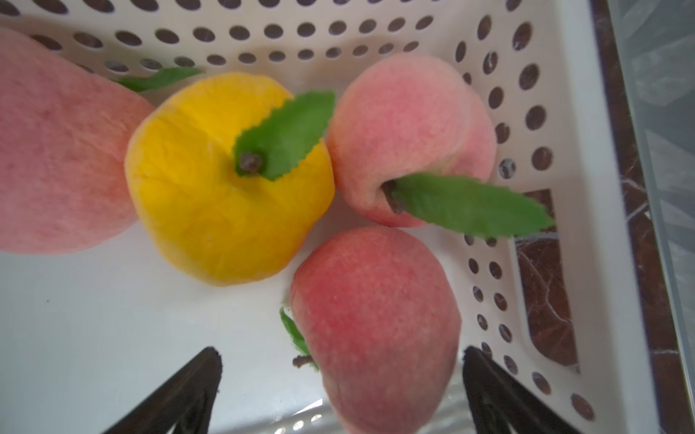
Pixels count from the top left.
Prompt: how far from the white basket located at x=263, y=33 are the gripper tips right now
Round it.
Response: 13 centimetres away.

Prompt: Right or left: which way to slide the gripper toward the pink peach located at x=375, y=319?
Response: The pink peach located at x=375, y=319? right.

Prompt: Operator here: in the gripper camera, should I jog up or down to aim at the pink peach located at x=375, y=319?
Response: Camera frame says up.

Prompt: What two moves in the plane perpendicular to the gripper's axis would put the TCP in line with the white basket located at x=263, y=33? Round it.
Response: Move 4 centimetres to the left and 11 centimetres up.

